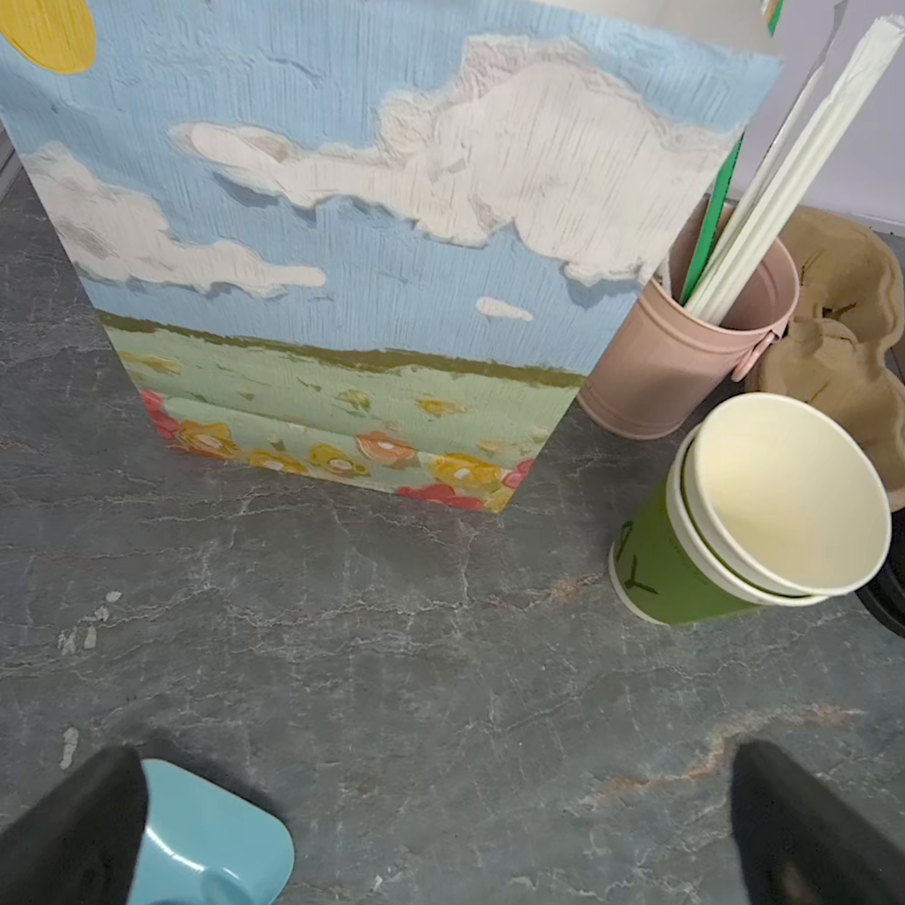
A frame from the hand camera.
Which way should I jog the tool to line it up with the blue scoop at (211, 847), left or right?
In this image, the blue scoop at (211, 847) sits on the gripper's left.
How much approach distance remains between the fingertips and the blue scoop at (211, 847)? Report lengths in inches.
Ignoring sideways offset, the blue scoop at (211, 847) is ahead of the fingertips along the approach axis by 4.1 inches.
